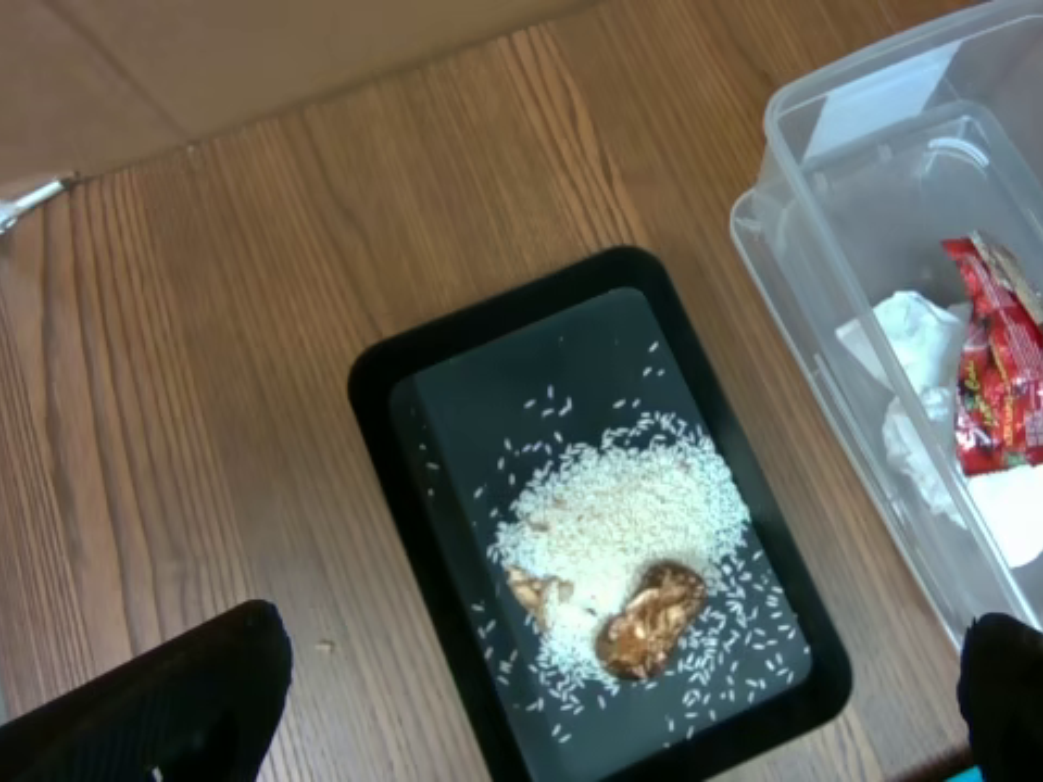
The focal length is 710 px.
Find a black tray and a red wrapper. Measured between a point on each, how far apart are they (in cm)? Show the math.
Black tray: pixel (585, 333), depth ≈ 42.3 cm
Red wrapper: pixel (1024, 420), depth ≈ 35.9 cm
Gap across the image ≈ 23.4 cm
Depth gap = 42.3 - 35.9 = 6.4 cm
Distance = √(gap across the image² + depth gap²) = √(23.4² + 6.4²) = 24.3 cm
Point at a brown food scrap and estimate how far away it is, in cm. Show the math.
Position in the image: (637, 639)
Opposite edges: (617, 674), (684, 568)
Size in pixels = √((684 - 617)² + (674 - 568)²) = 125 px
True size ≈ 6.8 cm
Distance from the camera = focal length · true size / size in pixels = 710 · 6.8 / 125 = 38.6 cm
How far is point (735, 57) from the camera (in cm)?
46.6
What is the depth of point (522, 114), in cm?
45.4
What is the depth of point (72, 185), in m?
0.438
